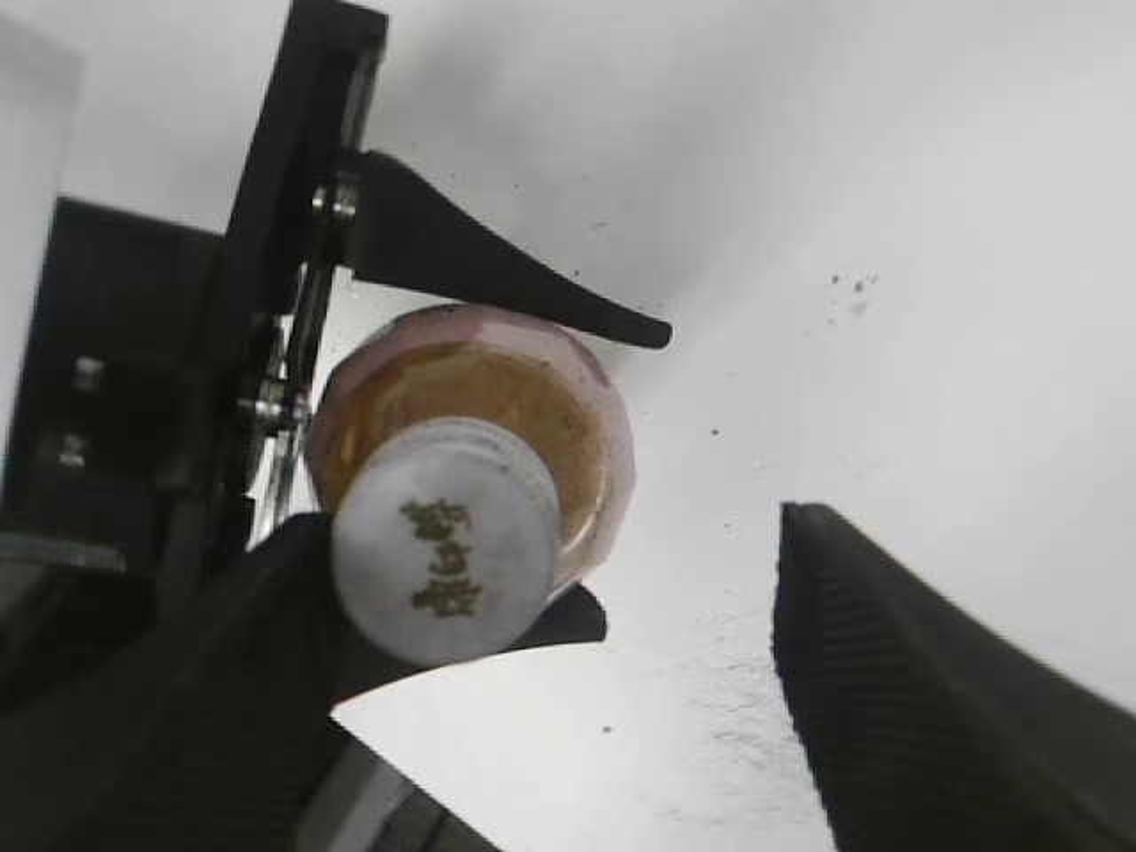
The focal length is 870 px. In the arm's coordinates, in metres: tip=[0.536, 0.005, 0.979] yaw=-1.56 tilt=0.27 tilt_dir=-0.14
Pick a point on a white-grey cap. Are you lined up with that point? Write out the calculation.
White-grey cap: pixel (446, 561)
Going straight down, the gripper lands at: (564, 576)
Error right in the picture ≈ -0.016 m
Error up in the picture ≈ 0.003 m
Picture right, in the arm's axes = (cos(yaw), sin(yaw)) = (cos(-1.56), sin(-1.56)) = (0.011, -1.000)
Picture up, in the arm's axes = (-sin(yaw), cos(yaw)) = (1.000, 0.011)
Move = error right × picture right + error up × picture up = -0.016 × (0.011, -1.000) + 0.003 × (1.000, 0.011) = (0.003, 0.016) m
New position = tip + move = (0.536, 0.005) + (0.003, 0.016) = (0.539, 0.021) m
Distance to move = √(0.003² + 0.016²) = 0.016 m
Lined up (within 0.02 m)? 0.016 < 0.02, so yes
